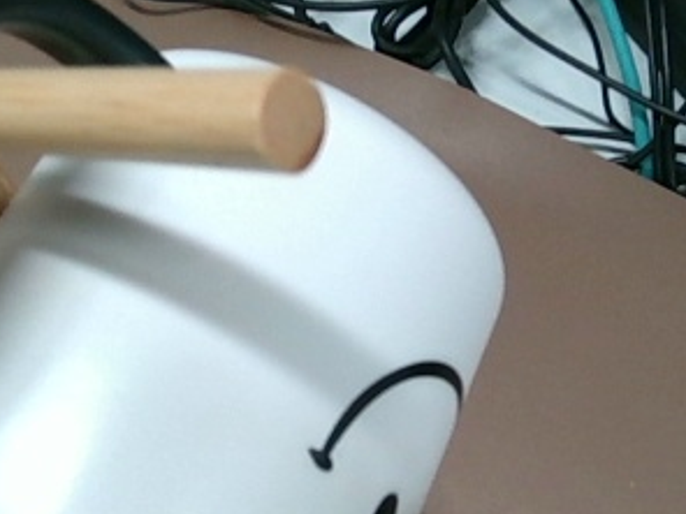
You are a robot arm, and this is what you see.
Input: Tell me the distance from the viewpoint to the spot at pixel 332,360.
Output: It's roughly 0.129 m from the lens.
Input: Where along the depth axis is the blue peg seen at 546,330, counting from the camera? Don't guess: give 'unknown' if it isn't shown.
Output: unknown
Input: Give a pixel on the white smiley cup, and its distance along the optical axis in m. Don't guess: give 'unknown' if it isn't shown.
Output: 212,415, 0.121 m
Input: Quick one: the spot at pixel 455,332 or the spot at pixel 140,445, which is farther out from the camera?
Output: It's the spot at pixel 455,332.
